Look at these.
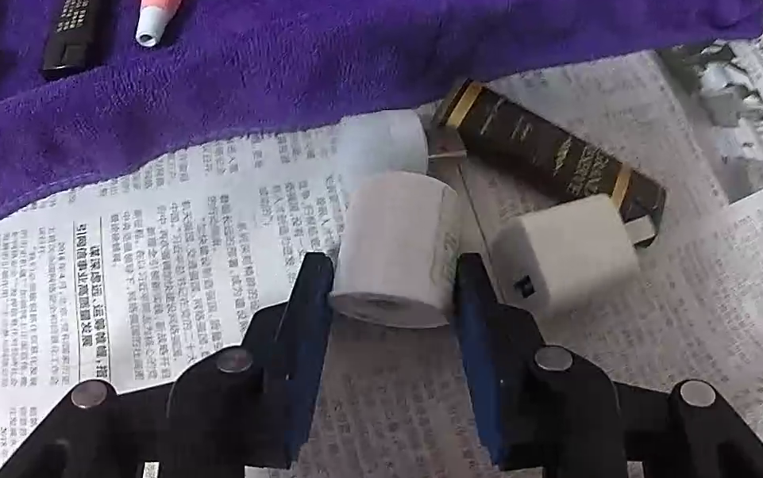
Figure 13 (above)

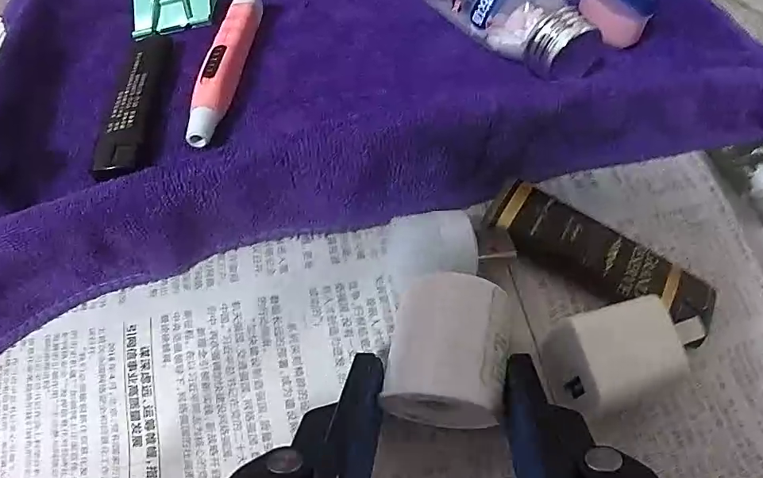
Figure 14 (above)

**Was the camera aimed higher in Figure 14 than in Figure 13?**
yes

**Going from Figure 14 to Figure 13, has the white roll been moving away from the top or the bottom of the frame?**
the bottom

